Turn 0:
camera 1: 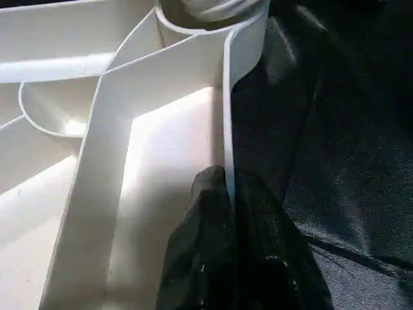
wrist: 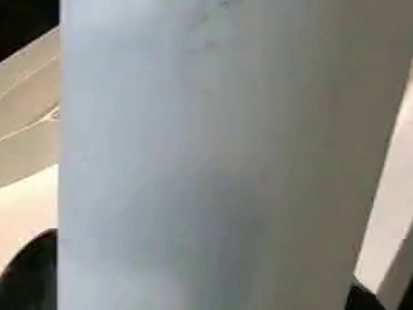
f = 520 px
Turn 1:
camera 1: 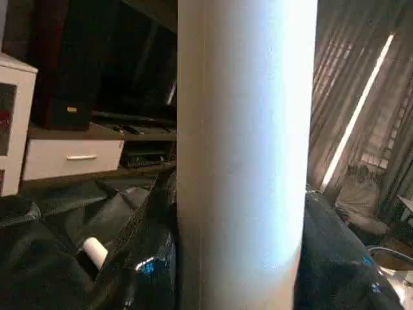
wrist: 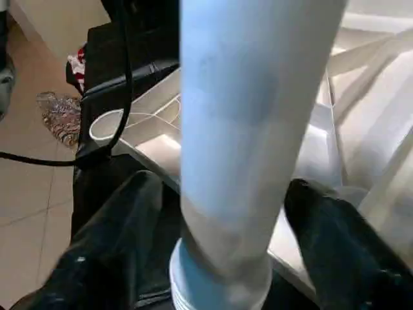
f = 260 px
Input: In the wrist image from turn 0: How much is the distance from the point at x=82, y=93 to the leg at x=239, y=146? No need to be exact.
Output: 0.02 m
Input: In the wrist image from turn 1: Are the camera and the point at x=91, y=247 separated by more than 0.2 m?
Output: No
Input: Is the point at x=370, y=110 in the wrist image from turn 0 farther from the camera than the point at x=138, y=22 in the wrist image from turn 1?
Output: No
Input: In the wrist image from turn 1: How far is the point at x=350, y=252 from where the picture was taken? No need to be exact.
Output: 0.07 m
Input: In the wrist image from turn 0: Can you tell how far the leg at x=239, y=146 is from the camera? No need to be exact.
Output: 0.05 m
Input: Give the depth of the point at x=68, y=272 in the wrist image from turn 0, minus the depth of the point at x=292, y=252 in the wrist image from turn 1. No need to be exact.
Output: -0.13 m
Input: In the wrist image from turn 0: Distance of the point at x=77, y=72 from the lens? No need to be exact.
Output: 0.06 m
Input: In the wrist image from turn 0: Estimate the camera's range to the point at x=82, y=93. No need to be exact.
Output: 0.06 m
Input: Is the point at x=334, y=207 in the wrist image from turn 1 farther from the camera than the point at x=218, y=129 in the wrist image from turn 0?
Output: Yes
